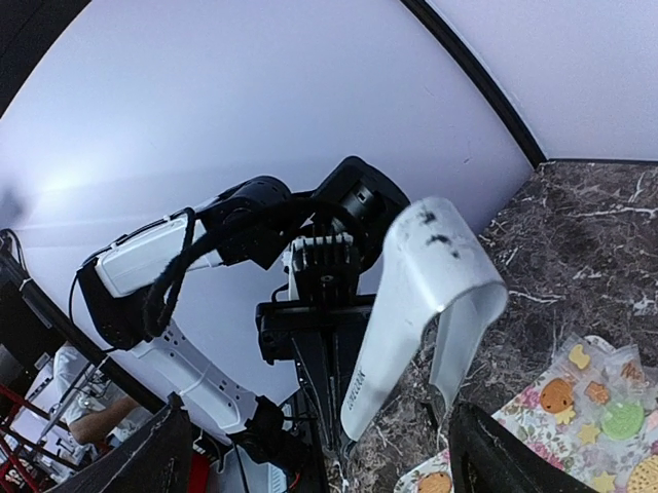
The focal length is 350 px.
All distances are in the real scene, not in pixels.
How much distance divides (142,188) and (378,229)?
52.0 centimetres

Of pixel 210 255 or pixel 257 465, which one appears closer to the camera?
pixel 210 255

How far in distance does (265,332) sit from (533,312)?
1.224ft

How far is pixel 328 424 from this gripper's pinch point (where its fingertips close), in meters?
0.12

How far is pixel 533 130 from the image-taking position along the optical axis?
2.108 ft

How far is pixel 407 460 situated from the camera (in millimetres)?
387

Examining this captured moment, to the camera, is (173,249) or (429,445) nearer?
(173,249)

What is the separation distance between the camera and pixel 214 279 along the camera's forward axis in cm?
67.3

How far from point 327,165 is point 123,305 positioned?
0.43 meters

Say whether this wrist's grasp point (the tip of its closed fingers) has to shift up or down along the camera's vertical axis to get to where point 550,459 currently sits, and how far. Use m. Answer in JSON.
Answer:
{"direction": "down", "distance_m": 0.153}

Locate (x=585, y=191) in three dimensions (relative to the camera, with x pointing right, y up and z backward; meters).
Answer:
(0.449, 0.094, -0.473)

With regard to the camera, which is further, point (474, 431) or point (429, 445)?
point (429, 445)

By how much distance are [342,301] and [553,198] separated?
1.717 feet

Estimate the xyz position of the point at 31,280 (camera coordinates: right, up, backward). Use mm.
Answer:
(-648, -76, -608)

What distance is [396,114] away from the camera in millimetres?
647

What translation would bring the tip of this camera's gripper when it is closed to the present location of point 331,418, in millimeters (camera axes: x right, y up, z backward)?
(7, -51, -102)

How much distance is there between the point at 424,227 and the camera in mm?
70

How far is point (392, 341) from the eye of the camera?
0.08 meters

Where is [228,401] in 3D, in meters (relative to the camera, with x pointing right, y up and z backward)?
(-0.127, -0.217, -0.453)

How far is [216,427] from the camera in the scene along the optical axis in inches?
28.75

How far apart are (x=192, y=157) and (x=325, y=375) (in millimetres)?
533

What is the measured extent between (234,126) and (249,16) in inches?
8.93

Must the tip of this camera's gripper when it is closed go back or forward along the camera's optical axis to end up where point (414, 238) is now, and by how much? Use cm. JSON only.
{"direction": "back", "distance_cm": 2.3}

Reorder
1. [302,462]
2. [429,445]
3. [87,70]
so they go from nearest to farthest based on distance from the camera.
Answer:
[429,445]
[302,462]
[87,70]

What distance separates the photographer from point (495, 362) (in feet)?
1.33

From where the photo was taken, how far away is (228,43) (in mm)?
579

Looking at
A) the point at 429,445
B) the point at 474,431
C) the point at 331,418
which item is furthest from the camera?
the point at 429,445
